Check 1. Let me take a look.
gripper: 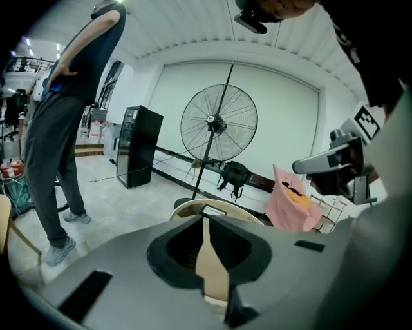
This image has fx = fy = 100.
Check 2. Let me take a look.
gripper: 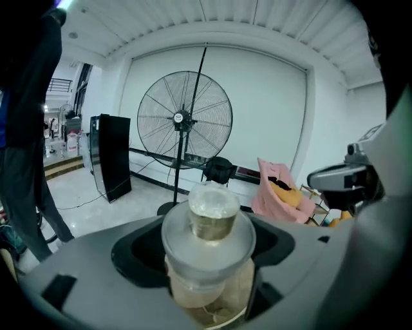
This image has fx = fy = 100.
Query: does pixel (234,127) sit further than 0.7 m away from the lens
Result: yes
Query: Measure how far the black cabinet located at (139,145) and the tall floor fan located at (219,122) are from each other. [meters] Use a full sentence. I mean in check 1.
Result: The black cabinet located at (139,145) and the tall floor fan located at (219,122) sit about 1.02 m from each other.
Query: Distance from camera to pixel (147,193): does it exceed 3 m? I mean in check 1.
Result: no
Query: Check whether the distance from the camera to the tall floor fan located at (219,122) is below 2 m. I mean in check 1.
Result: yes
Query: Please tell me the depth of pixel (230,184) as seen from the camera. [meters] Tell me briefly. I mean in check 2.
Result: Looking through the camera, pixel (230,184) is about 1.45 m away.
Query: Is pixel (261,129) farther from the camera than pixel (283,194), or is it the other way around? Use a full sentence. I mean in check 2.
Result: Of the two, pixel (261,129) and pixel (283,194), the farther is pixel (261,129).
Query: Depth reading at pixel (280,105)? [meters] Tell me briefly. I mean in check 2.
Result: Pixel (280,105) lies at roughly 1.13 m from the camera.
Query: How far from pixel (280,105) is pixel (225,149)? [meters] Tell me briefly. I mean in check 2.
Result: Pixel (225,149) and pixel (280,105) are 1.14 m apart.
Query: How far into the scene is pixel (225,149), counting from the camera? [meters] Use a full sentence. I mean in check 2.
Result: From where the picture was taken, pixel (225,149) is about 1.48 m away.
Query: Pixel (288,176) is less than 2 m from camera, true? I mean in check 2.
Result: yes
